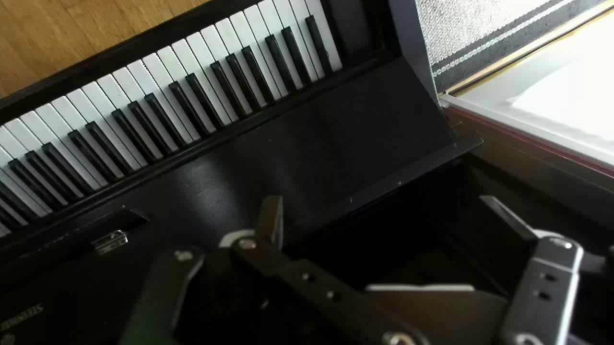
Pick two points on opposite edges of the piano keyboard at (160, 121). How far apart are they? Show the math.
Actual size ≈ 15.0 cm
Endpoints: (132, 62), (176, 153)
Size in pixels = √((176 − 132)² + (153 − 62)²) = 101 px
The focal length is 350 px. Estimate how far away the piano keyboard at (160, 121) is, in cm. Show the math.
Distance from the camera = focal length × actual size / size in pixels = 350 × 15.0 / 101 = 52.0 cm
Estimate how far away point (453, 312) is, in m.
0.088
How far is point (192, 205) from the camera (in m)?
0.516
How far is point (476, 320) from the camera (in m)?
0.086
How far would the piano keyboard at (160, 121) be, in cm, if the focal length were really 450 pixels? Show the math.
Distance from the camera = focal length × actual size / size in pixels = 450 × 15.0 / 101 = 66.8 cm
